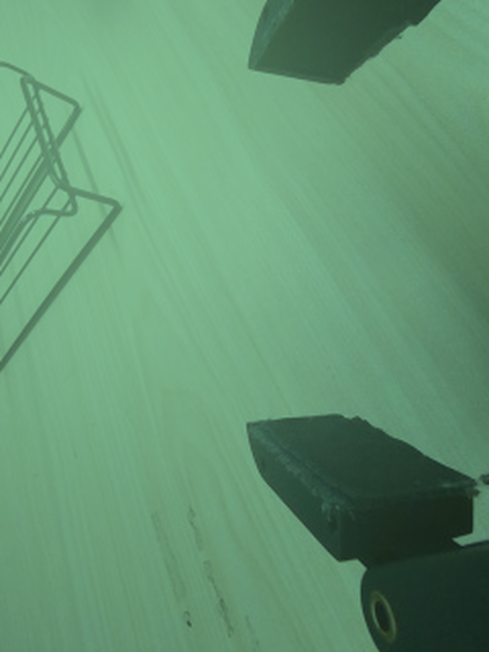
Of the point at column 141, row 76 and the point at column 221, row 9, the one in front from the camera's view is the point at column 221, row 9.
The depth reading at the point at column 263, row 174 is 7.9 inches.
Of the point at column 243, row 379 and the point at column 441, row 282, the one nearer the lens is the point at column 441, row 282.
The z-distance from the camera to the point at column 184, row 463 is 8.8 inches.
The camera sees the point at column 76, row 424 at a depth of 11.3 inches.
